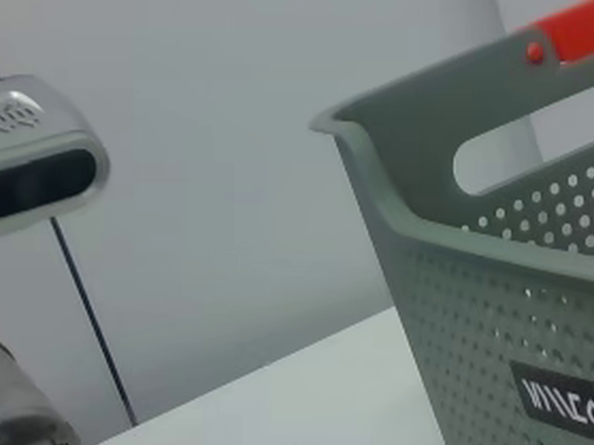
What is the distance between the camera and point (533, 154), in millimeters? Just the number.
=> 935
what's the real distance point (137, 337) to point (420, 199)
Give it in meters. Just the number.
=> 0.369
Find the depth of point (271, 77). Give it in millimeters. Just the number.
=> 889
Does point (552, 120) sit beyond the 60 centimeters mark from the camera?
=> Yes
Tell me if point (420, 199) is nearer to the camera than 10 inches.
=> No
